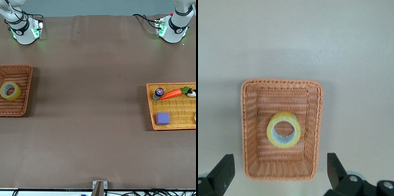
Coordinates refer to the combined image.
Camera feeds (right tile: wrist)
**Question:** Tell me the gap between the fingertips and the tape at [284, 143]. I need it in cm. Number only.
**Answer:** 36.5

**Question:** What's the lateral misalignment of the basket at [244, 130] relative to the jaws, in cm? Number only. Positive means left.
**Answer:** +13.0

**Question:** After a 60 cm push forward along its pointing axis, is the end effector still shy of the basket at [244, 130]?
**Answer:** no

